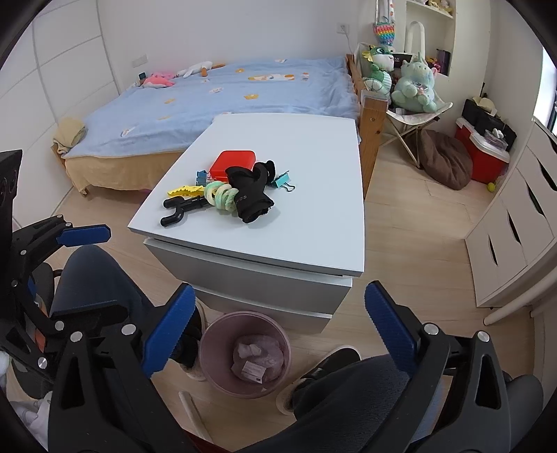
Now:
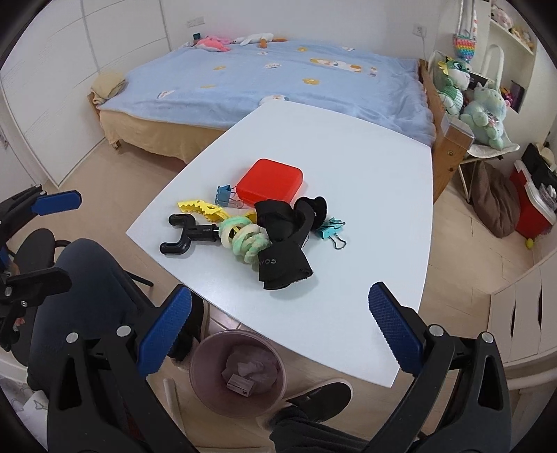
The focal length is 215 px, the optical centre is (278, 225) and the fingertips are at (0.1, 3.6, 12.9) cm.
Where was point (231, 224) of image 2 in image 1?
[212, 186]
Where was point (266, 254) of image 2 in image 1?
[239, 196]
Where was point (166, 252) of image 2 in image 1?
[166, 224]
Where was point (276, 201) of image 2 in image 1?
[240, 167]
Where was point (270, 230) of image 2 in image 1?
[238, 185]
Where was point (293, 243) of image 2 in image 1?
[256, 187]
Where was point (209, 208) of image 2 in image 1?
[192, 188]
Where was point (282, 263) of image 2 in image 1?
[251, 197]
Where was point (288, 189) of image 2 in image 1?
[246, 163]
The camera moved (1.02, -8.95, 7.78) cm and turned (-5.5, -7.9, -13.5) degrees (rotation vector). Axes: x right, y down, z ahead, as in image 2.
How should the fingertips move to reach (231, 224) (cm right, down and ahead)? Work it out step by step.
Same point in image 1: (212, 186)
Lens distortion: small
Corrected for the turn = (212, 186) rotated by (5.5, 7.9, 13.5) degrees = (255, 155)
Parallax in y = 155 − 224 = -69 px
Pixels from centre = 155 − 225 = -70 px
Depth = (focal length × move down − pixels from centre × move ahead) ÷ parallax = (215 × (-8.95) − (-70) × 7.78) ÷ (-69) = (-1924.25 − (-544.6)) ÷ (-69) = -1379.65 ÷ (-69) = 20.0 cm
Right of the camera = (x − centre x) × depth ÷ focal length = (231 − 278) × 20.0 ÷ 215 = -4.4 cm
Down from the camera = (y − centre y) × depth ÷ focal length = (224 − 225) × 20.0 ÷ 215 = -0.1 cm
Offset = (right, down, depth) − fingertips = (-4.4, -0.1, 20.0) − (0.1, 3.6, 12.9) = (-4.5, -3.7, 7.1) cm
Would the fingertips close on that exact spot? no
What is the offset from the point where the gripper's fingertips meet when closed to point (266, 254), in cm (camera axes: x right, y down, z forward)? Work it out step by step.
Same point in image 1: (239, 196)
Lens distortion: small
Corrected for the turn = (239, 196) rotated by (5.5, 7.9, 13.5) degrees = (279, 170)
Parallax in y = 170 − 254 = -84 px
Pixels from centre = 170 − 225 = -55 px
Depth = (focal length × move down − pixels from centre × move ahead) ÷ parallax = (215 × (-8.95) − (-55) × 7.78) ÷ (-84) = (-1924.25 − (-427.9)) ÷ (-84) = -1496.35 ÷ (-84) = 17.8 cm
Right of the camera = (x − centre x) × depth ÷ focal length = (266 − 278) × 17.8 ÷ 215 = -1.0 cm
Down from the camera = (y − centre y) × depth ÷ focal length = (254 − 225) × 17.8 ÷ 215 = 2.4 cm
Offset = (right, down, depth) − fingertips = (-1.0, 2.4, 17.8) − (0.1, 3.6, 12.9) = (-1.1, -1.2, 4.9) cm
Would the fingertips close on that exact spot? no
